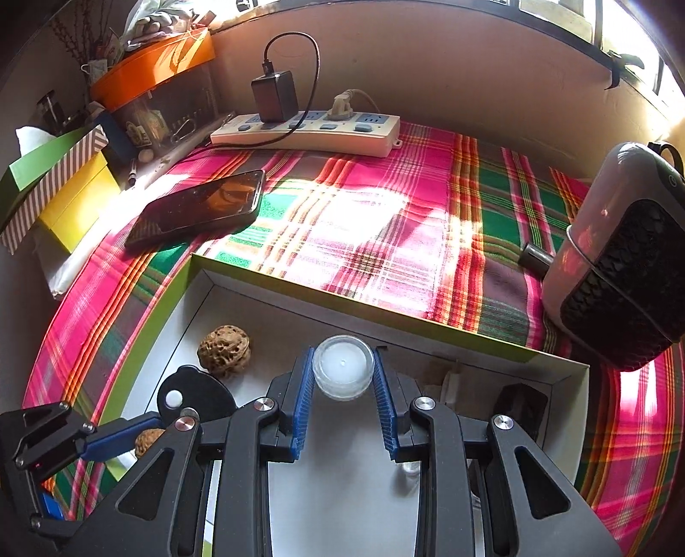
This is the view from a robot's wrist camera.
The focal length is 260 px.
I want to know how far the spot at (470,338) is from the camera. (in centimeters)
roughly 10.6 centimeters
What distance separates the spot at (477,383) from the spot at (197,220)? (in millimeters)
roughly 242 millimeters
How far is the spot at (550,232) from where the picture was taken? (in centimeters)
roughly 18.1 centimeters
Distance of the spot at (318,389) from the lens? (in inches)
roughly 5.1 inches
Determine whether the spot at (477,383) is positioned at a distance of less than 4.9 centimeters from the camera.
no
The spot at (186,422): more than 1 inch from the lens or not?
yes
